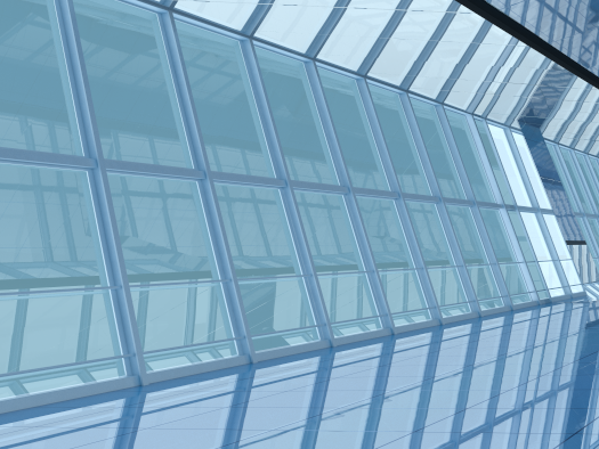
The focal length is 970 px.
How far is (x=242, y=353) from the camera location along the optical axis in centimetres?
1226

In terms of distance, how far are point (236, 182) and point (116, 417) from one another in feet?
18.4

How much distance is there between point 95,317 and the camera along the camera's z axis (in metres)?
46.5

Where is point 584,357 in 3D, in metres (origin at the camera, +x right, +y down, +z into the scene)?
(2.91, 1.32, 10.27)

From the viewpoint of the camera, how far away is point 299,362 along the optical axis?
11.8 metres

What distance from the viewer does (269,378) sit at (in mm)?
10256

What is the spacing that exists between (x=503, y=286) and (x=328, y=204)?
18208 mm

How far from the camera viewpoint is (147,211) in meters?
45.1

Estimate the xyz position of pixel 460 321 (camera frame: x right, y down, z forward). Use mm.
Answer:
(2856, 1662, 17869)

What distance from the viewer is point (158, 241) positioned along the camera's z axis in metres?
44.6

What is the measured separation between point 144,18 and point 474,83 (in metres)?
33.5

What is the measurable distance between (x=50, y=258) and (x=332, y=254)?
1633 cm

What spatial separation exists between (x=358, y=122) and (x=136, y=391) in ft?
102

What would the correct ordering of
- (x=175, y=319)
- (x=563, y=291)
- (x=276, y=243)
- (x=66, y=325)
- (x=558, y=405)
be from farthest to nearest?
1. (x=66, y=325)
2. (x=175, y=319)
3. (x=276, y=243)
4. (x=563, y=291)
5. (x=558, y=405)

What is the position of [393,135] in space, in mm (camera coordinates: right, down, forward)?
(3782, -3574, 39786)

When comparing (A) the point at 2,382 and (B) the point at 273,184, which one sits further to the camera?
(A) the point at 2,382

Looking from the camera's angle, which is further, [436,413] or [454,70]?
[454,70]

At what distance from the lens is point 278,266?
39.7 metres

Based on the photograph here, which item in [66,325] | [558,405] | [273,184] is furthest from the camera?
[66,325]

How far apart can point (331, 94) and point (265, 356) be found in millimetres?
29482

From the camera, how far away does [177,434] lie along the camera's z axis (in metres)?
7.06

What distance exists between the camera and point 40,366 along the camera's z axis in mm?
48270

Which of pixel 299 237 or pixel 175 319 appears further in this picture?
pixel 175 319
